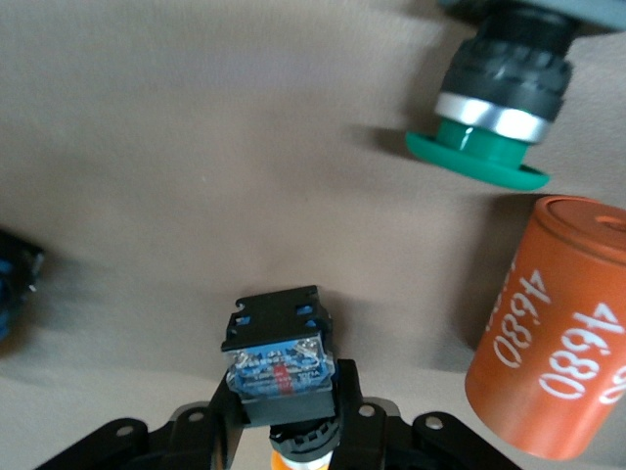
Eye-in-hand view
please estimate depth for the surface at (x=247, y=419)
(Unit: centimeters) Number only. 13.8
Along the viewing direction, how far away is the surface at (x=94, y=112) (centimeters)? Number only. 11.4
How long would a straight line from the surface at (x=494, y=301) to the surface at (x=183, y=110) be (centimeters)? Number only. 13.3
